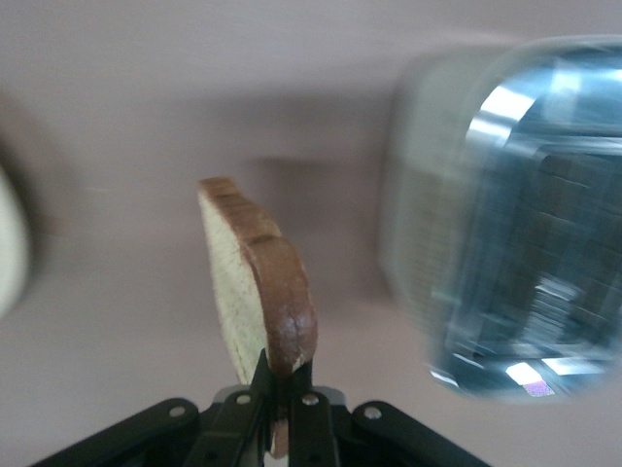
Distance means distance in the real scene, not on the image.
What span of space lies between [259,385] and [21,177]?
0.40 m

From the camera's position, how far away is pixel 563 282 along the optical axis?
0.27 m

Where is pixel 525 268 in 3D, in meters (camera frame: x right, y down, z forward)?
(0.147, 0.023, 0.259)

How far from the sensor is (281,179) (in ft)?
1.31

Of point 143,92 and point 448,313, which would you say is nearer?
point 448,313

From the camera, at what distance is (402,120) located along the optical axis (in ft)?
1.17

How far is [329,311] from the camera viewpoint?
473mm

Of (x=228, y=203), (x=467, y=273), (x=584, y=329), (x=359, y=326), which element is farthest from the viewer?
(x=359, y=326)

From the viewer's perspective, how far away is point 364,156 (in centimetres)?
39.2

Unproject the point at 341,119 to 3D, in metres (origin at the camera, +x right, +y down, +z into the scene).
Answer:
(0.028, -0.116, 0.376)

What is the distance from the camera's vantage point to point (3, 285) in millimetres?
360

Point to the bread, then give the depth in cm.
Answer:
[255, 293], 15.0 cm

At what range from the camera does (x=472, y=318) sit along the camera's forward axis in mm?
265

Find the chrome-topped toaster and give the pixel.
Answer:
(514, 225)

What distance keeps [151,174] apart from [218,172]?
2.73 inches

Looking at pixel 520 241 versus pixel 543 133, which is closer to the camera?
pixel 543 133

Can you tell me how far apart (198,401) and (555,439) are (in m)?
0.57

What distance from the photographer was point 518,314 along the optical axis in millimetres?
269

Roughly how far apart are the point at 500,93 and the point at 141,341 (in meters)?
0.47
